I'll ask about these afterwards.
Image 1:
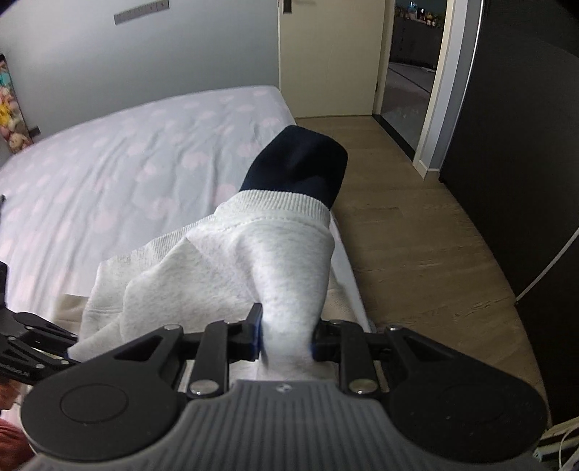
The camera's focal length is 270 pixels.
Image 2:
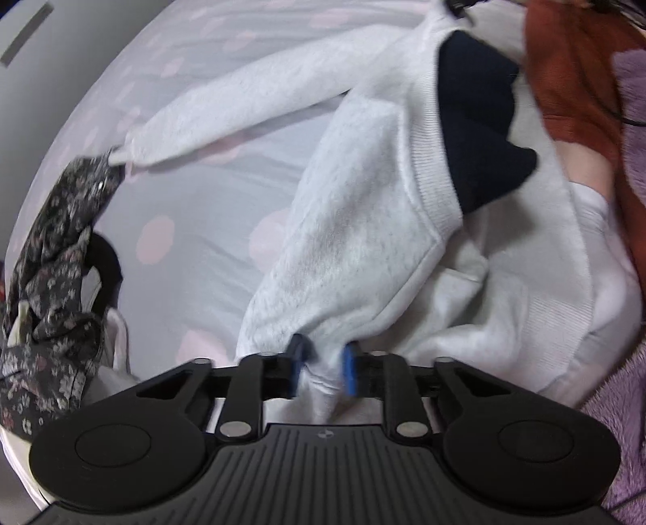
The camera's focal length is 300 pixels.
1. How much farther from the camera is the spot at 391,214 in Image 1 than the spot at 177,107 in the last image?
86.3 cm
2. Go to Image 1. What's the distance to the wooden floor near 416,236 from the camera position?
110.2 cm
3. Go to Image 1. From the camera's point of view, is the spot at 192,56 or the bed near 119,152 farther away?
the spot at 192,56
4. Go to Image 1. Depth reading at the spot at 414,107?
204.7 cm
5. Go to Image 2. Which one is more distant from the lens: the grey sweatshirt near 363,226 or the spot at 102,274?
the spot at 102,274
